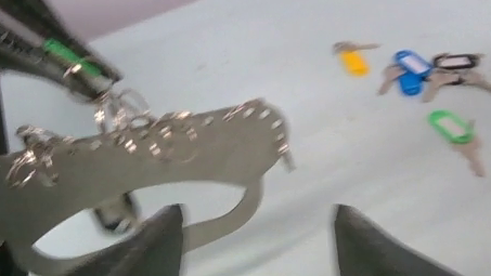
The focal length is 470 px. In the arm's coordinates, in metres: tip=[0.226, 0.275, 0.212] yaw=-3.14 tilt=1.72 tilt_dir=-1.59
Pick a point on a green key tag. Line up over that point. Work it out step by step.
Green key tag: pixel (453, 128)
Where the gripper would land: below the picture
Gap right in the picture ≈ 0.151 m
Gap up in the picture ≈ 0.244 m
Picture right, in the arm's axes = (cos(yaw), sin(yaw)) = (cos(-3.14), sin(-3.14)) = (-1.000, -0.002)
Picture up, in the arm's axes = (-sin(yaw), cos(yaw)) = (0.002, -1.000)
Move = gap right · picture right + gap up · picture up = 0.151 · (-1.000, -0.002) + 0.244 · (0.002, -1.000) = (-0.151, -0.244) m
New position = tip + move = (0.226, 0.275) + (-0.151, -0.244) = (0.075, 0.031) m
Length of the move = √((-0.151)² + (-0.244)²) = 0.287 m
Already lined up (within 0.02 m)? 0.287 ≥ 0.02, so no
